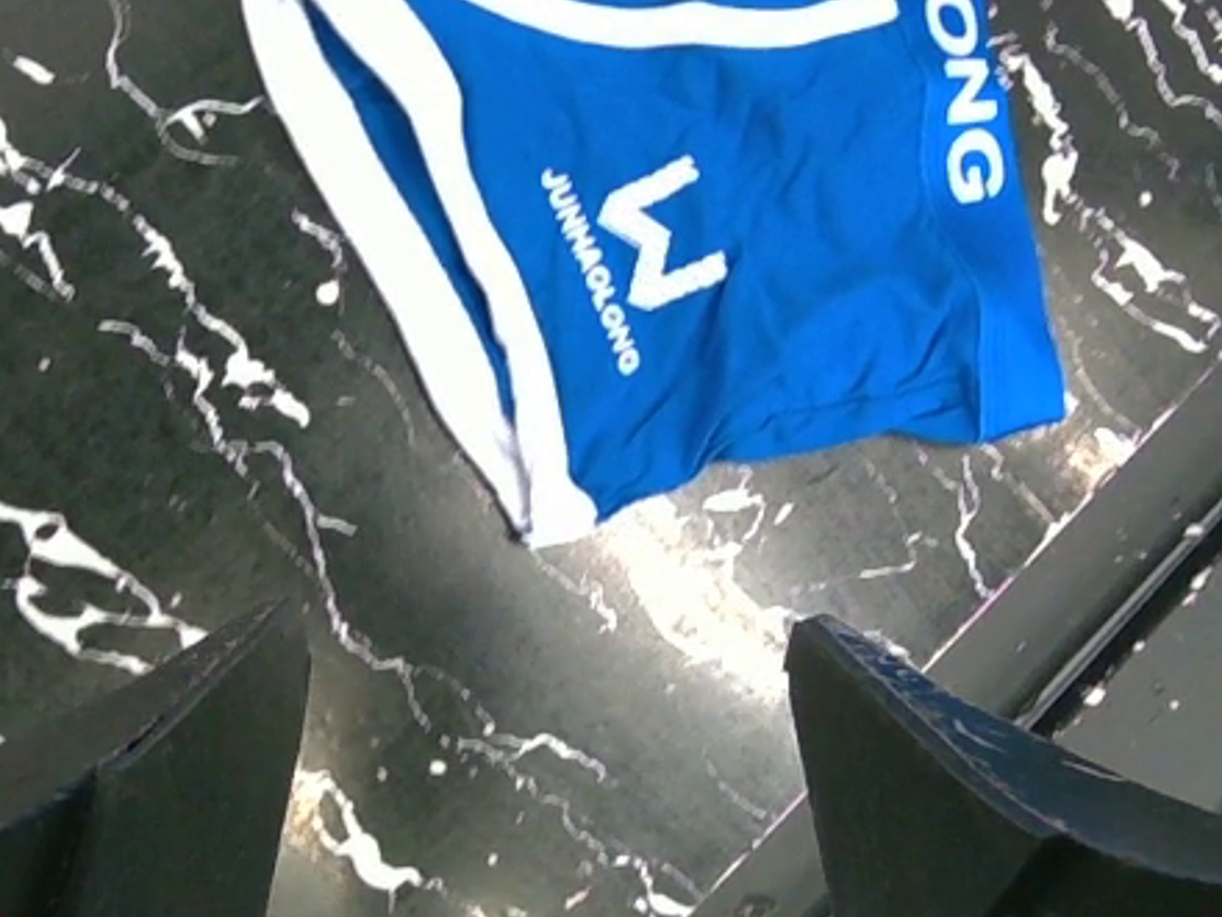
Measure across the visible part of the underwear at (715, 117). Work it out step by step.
Real span ≈ 19.7 cm
Opposite edges: (330, 206), (991, 55)
Apparent span = √((991 - 330)² + (206 - 55)²) = 678 px
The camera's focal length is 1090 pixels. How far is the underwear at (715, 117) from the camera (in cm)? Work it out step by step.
Distance = focal length × real span / apparent span = 1090 × 19.7 / 678 = 31.7 cm
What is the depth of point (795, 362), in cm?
29.5
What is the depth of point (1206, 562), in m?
0.334
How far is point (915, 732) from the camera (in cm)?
9.8
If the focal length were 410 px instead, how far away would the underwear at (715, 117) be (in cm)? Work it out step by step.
Distance = focal length × real span / apparent span = 410 × 19.7 / 678 = 11.9 cm
